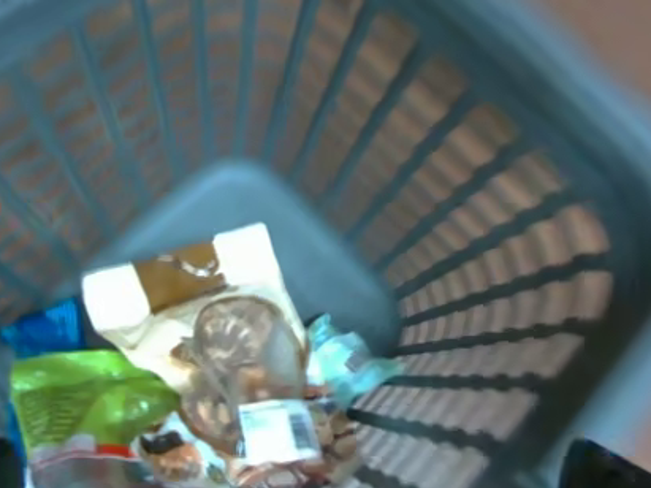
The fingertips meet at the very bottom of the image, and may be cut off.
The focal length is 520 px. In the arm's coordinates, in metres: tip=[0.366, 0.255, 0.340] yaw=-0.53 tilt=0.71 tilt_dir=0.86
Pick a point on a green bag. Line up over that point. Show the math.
Green bag: at (83, 403)
Where the gripper would land: (218, 428)
Error right in the picture ~ -0.092 m
Error up in the picture ~ 0.015 m
Picture right, in the arm's axes = (cos(yaw), sin(yaw)) = (cos(-0.53), sin(-0.53)) = (0.863, -0.506)
Picture up, in the arm's axes = (-sin(yaw), cos(yaw)) = (0.506, 0.863)
Move = error right * picture right + error up * picture up = -0.092 * (0.863, -0.506) + 0.015 * (0.506, 0.863) = (-0.072, 0.059) m
New position = tip + move = (0.366, 0.255) + (-0.072, 0.059) = (0.294, 0.314) m
Length of the move = sqrt((-0.072)**2 + 0.059**2) = 0.093 m
Already lined up (within 0.02 m)? 0.093 >= 0.02, so no
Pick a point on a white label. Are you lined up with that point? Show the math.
White label: at (277, 428)
Where the gripper would land: (218, 428)
Error right in the picture ~ 0.038 m
Error up in the picture ~ 0.001 m
Picture right, in the arm's axes = (cos(yaw), sin(yaw)) = (cos(-0.53), sin(-0.53)) = (0.863, -0.506)
Picture up, in the arm's axes = (-sin(yaw), cos(yaw)) = (0.506, 0.863)
Move = error right * picture right + error up * picture up = 0.038 * (0.863, -0.506) + 0.001 * (0.506, 0.863) = (0.033, -0.018) m
New position = tip + move = (0.366, 0.255) + (0.033, -0.018) = (0.399, 0.237) m
Length of the move = sqrt(0.033**2 + (-0.018)**2) = 0.038 m
Lined up (within 0.02 m)? 0.038 >= 0.02, so no
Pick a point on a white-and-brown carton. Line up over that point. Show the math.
White-and-brown carton: at (178, 285)
Where the gripper would land: (218, 428)
Error right in the picture ~ -0.034 m
Error up in the picture ~ 0.109 m
Picture right, in the arm's axes = (cos(yaw), sin(yaw)) = (cos(-0.53), sin(-0.53)) = (0.863, -0.506)
Picture up, in the arm's axes = (-sin(yaw), cos(yaw)) = (0.506, 0.863)
Move = error right * picture right + error up * picture up = -0.034 * (0.863, -0.506) + 0.109 * (0.506, 0.863) = (0.026, 0.111) m
New position = tip + move = (0.366, 0.255) + (0.026, 0.111) = (0.392, 0.366) m
Length of the move = sqrt(0.026**2 + 0.111**2) = 0.114 m
Already lined up (within 0.02 m)? 0.114 >= 0.02, so no
